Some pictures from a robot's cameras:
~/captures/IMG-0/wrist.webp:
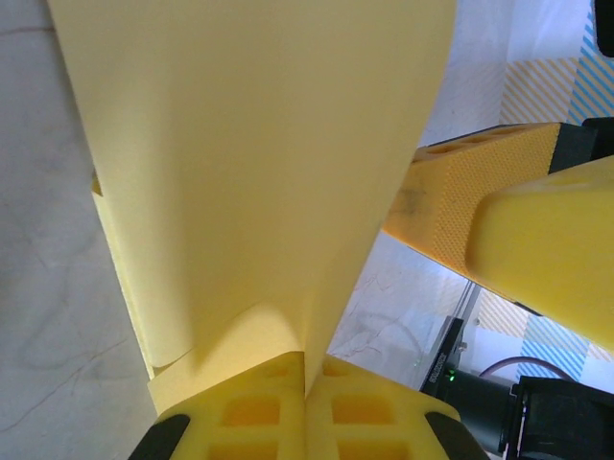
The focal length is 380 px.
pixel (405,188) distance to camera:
104 mm
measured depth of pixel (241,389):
72 mm
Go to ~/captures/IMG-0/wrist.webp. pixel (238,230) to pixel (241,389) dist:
34 mm
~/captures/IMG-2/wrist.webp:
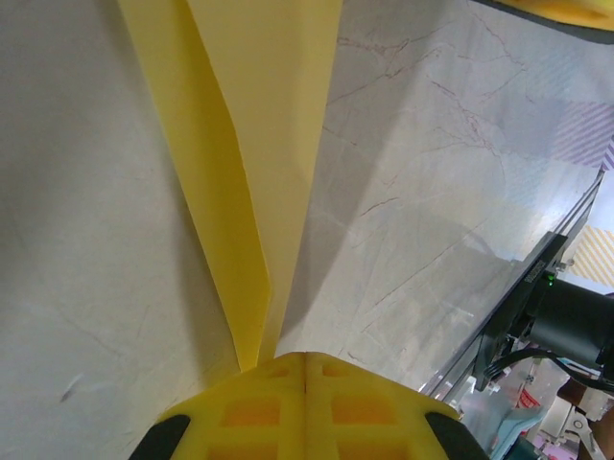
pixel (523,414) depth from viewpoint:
630 mm
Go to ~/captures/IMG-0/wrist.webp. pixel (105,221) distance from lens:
66 mm
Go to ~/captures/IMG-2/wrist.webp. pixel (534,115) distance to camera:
191 mm
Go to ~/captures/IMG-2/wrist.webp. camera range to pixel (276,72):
61 mm
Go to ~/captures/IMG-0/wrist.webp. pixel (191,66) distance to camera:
69 mm
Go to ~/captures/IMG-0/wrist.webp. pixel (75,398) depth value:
67 mm
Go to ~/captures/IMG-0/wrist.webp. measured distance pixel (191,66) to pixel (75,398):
64 mm
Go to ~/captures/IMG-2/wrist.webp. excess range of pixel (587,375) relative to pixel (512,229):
63 mm
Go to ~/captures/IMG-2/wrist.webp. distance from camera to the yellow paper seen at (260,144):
64 mm
